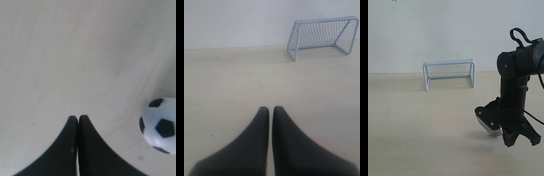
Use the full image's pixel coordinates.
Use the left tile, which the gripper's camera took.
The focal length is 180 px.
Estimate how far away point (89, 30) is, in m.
0.124
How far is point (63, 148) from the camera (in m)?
0.078
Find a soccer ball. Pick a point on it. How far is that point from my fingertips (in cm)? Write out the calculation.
Where the fingertips would meet: pixel (78, 128), depth ~ 12.0 cm
Soccer ball: pixel (169, 126), depth ~ 10.3 cm
Forward = object depth - fingertip depth = 10.3 - 12.0 = -1.7 cm
Right of the fingertips ~ 5.1 cm
Down from the fingertips ~ -0.6 cm
Straight-line distance = sqrt(forward**2 + right**2 + down**2) = sqrt((-1.7)**2 + 5.1**2 + (-0.6)**2) = 5.4 cm
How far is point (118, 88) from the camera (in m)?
0.134
